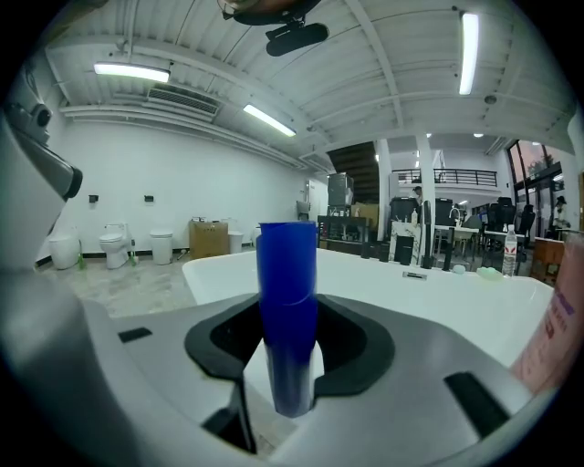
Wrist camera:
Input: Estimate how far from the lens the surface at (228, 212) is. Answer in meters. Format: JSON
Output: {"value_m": 3.082}
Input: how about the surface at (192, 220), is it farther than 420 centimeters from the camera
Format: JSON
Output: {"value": false}
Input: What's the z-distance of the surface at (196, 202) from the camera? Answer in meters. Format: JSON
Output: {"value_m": 2.550}
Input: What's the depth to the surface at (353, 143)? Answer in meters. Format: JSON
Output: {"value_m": 2.751}
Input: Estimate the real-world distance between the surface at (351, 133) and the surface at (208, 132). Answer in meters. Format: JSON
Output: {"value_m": 3.229}
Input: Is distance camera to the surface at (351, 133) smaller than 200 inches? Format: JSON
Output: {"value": true}
